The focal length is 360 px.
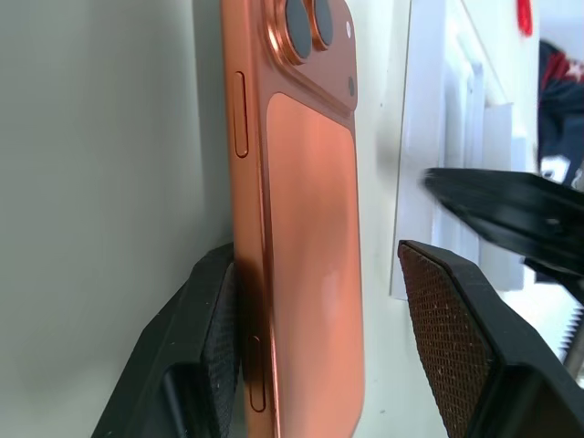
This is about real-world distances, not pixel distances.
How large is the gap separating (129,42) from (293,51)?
40mm

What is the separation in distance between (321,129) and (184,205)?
5.4cm

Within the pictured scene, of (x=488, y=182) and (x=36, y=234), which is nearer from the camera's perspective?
(x=36, y=234)

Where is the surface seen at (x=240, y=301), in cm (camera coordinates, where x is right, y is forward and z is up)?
(-1.2, 8.4, -1.9)

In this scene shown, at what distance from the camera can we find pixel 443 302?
0.247 feet

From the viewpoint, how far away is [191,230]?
0.094 metres

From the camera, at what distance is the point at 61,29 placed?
72mm

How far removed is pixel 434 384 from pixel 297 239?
0.047 meters

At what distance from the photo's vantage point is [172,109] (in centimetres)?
9.1

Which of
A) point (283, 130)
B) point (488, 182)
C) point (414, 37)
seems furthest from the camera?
point (414, 37)

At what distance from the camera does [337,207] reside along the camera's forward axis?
13.2cm

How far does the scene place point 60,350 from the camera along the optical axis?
0.237 feet

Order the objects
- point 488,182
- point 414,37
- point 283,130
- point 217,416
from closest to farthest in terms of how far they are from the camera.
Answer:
point 217,416, point 283,130, point 488,182, point 414,37

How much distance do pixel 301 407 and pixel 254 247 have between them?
0.046 metres

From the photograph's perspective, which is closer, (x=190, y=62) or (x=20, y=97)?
(x=20, y=97)

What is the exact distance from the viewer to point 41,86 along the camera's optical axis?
0.229 ft

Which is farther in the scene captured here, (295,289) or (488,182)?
(488,182)

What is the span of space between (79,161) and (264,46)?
0.050 meters

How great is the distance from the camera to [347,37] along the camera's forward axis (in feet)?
0.470

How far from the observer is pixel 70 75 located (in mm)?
74

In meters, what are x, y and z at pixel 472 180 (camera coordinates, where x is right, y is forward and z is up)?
(0.074, 0.147, 0.017)

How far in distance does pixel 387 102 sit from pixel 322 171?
10.4 cm

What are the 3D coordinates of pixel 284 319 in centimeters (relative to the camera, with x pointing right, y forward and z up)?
(-0.2, 8.8, -2.4)
